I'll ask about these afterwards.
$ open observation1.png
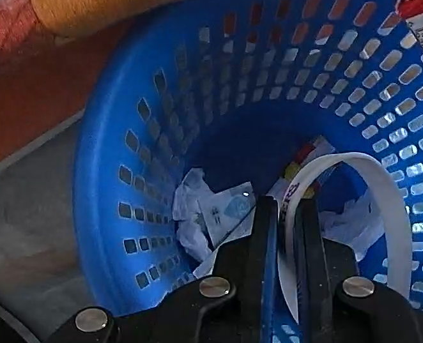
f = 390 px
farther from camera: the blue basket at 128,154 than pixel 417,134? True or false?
false
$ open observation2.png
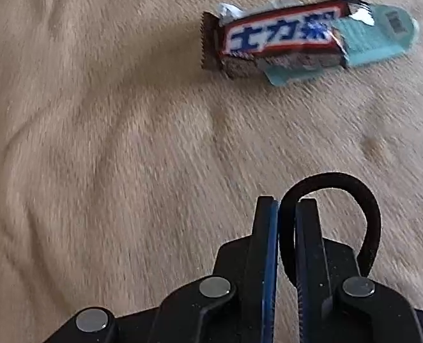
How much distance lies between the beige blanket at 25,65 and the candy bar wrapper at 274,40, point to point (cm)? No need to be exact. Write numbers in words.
twelve centimetres
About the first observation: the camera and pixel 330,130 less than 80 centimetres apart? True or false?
true
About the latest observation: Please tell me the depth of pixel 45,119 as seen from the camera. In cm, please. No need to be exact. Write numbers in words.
seventeen centimetres
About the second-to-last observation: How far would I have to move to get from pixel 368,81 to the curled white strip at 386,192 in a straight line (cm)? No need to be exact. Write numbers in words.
seventeen centimetres
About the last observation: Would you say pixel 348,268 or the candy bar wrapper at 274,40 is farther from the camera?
the candy bar wrapper at 274,40
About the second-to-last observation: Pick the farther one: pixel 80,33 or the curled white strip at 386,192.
the curled white strip at 386,192
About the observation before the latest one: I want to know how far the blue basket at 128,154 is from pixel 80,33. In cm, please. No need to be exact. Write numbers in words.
nine centimetres
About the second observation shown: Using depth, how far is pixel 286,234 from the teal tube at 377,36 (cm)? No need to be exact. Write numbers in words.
fifteen centimetres
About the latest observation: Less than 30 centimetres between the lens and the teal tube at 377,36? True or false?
true
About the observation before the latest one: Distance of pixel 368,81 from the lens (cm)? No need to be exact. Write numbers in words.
twenty-eight centimetres
